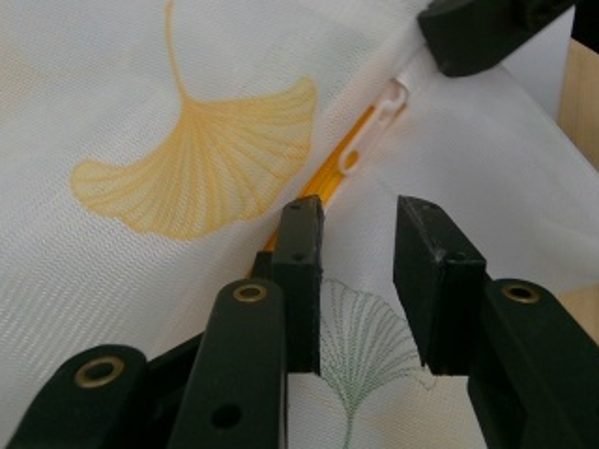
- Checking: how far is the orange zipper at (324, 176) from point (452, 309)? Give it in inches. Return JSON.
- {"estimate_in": 3.4}
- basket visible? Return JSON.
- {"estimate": false}
